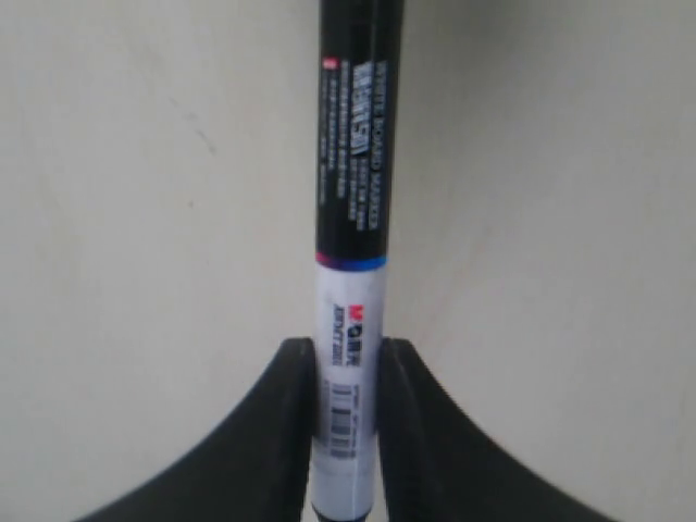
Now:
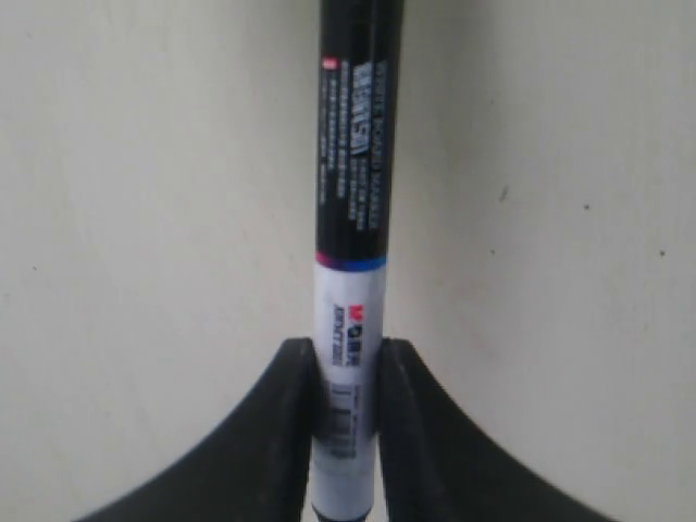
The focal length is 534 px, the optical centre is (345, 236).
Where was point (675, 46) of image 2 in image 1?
out of view
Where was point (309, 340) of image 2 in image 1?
on the gripper
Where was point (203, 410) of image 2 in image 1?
[96, 50]
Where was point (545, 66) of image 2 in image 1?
out of view
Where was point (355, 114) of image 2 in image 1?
moved
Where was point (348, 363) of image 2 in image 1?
moved
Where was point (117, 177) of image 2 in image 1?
out of view
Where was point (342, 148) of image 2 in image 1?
moved
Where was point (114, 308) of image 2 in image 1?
out of view
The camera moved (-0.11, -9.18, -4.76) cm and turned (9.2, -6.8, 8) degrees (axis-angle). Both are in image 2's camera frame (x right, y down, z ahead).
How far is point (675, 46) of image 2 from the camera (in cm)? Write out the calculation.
In image 1: out of view, so can't triangulate
Estimated depth ~ 11.6 cm
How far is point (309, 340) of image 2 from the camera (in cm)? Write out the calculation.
In image 1: it moves with the camera, so can't triangulate
Estimated depth ~ 11.2 cm
